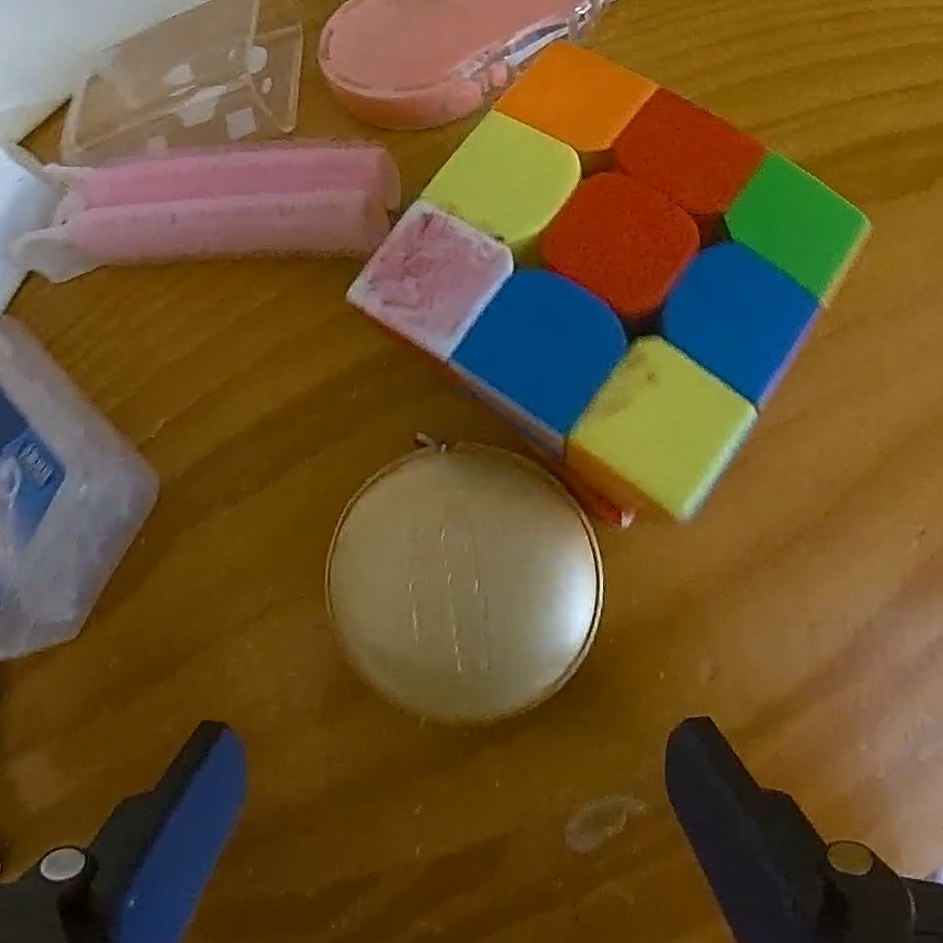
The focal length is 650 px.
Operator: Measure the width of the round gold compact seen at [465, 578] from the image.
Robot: 5.4 cm
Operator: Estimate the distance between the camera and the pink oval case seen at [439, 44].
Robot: 11.6 cm
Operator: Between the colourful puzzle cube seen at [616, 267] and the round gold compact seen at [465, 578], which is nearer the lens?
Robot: the colourful puzzle cube
